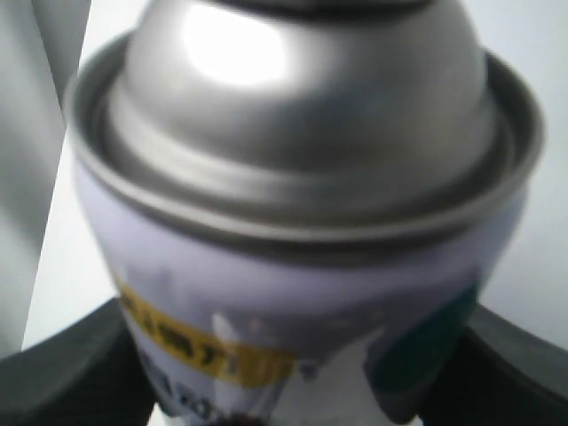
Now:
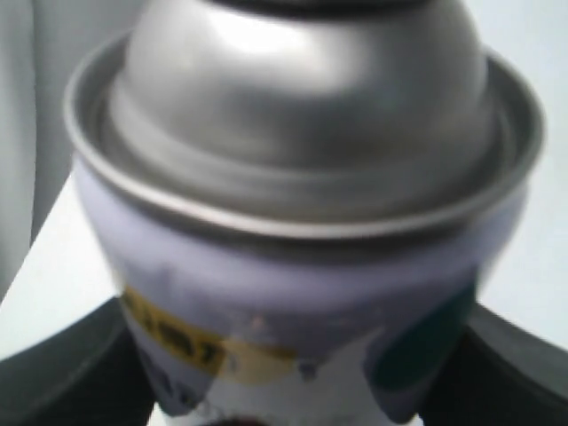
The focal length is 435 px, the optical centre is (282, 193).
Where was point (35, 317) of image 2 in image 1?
[71, 253]
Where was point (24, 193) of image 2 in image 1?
[48, 133]
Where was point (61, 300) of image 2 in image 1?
[88, 234]
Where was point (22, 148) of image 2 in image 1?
[30, 87]
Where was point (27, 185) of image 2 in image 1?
[49, 125]
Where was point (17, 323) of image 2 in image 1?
[59, 261]
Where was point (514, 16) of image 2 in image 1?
out of view
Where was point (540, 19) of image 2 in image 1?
out of view
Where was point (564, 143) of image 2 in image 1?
out of view
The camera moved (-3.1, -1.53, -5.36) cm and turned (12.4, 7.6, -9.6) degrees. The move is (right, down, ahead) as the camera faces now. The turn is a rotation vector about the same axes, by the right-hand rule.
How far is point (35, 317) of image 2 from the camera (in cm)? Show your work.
Match in image 1: (71, 253)
Lens distortion: small
Without the rotation = (71, 253) rotated by (-12.4, -7.6, 9.6) degrees = (-35, 315)
Shift in x = -35 − 35 = -70 px
Pixels from centre = -35 − 282 = -317 px
Depth = (focal length × move right − pixels from centre × move ahead) / shift = (435 × (-3.1) − (-317) × (-5.36)) / (-70) = (-1348.5 − 1699.12) / (-70) = -3047.62 / (-70) = 43.5 cm
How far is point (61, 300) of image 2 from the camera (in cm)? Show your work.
Match in image 1: (88, 234)
Lens distortion: small
Without the rotation = (88, 234) rotated by (-12.4, -7.6, 9.6) degrees = (-8, 296)
Shift in x = -8 − 61 = -69 px
Pixels from centre = -8 − 282 = -290 px
Depth = (focal length × move right − pixels from centre × move ahead) / shift = (435 × (-3.1) − (-290) × (-5.36)) / (-69) = (-1348.5 − 1554.4) / (-69) = -2902.9 / (-69) = 42.1 cm
